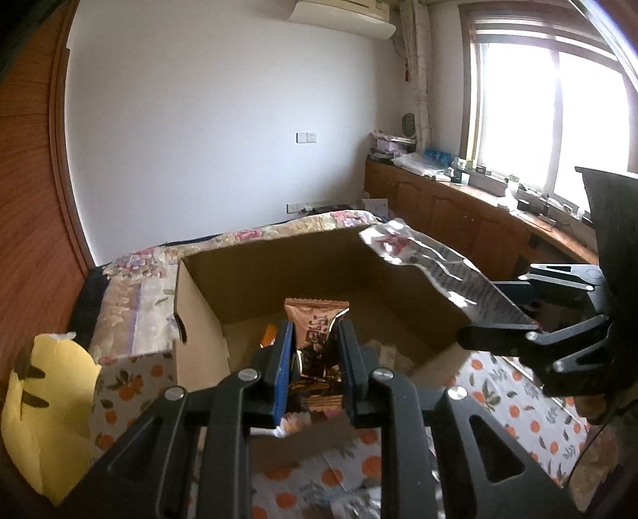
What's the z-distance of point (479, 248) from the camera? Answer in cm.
About 127.1 cm.
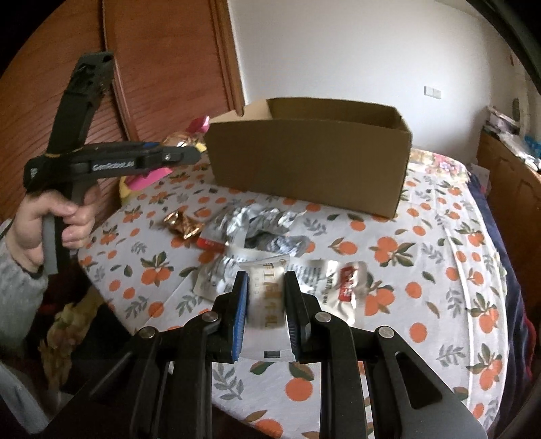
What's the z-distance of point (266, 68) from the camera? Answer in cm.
About 170.1 cm.
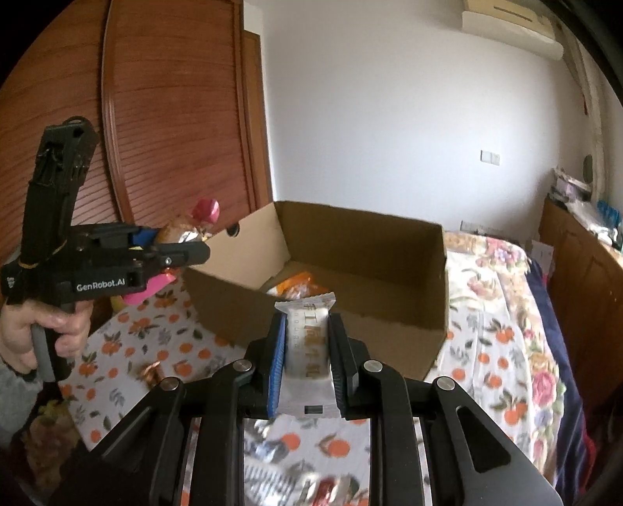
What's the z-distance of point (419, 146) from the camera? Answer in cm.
About 160.8 cm.
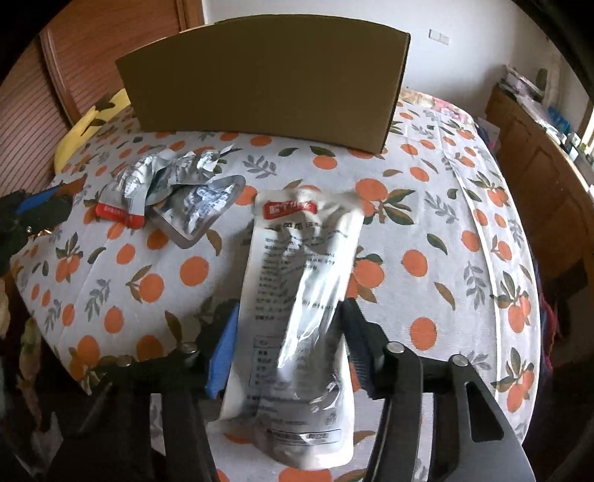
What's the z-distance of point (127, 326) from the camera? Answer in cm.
About 11.6 cm.
